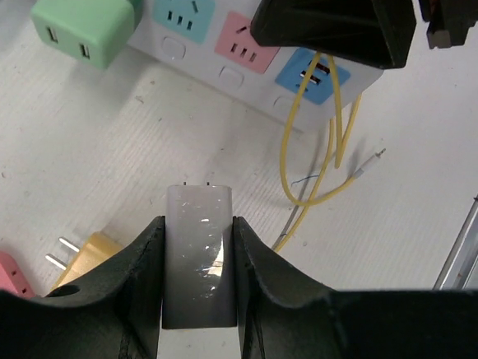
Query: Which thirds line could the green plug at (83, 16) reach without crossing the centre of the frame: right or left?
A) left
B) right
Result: A) left
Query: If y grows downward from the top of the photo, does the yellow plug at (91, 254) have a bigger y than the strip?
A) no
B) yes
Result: B) yes
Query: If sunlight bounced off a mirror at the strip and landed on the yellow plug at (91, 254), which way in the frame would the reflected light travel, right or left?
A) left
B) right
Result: A) left
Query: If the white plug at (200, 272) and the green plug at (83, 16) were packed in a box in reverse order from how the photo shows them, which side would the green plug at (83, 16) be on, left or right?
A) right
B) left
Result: A) right
